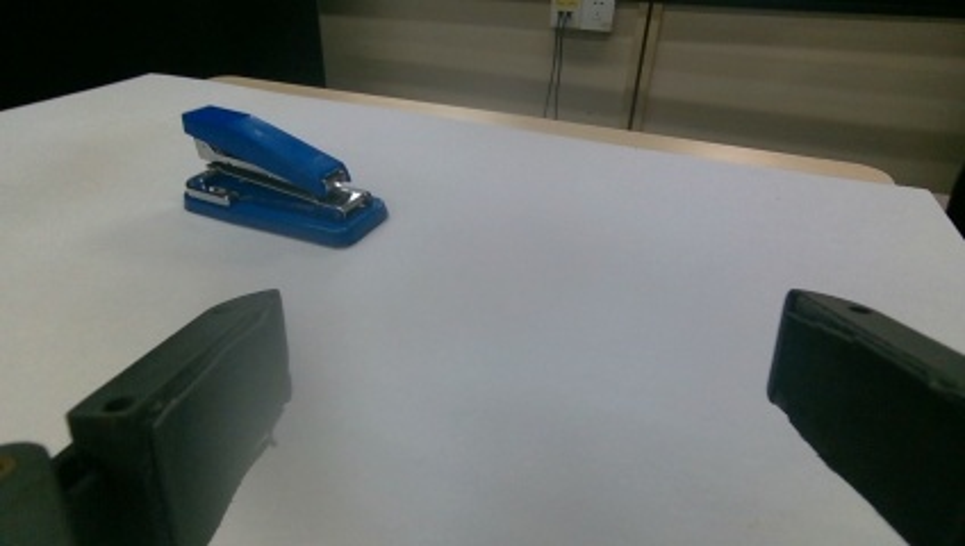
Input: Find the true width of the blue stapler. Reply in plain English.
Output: Something like 0.057 m.
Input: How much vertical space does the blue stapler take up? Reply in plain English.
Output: Its top is 0.056 m up.
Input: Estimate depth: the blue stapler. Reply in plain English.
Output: Close to 0.303 m.
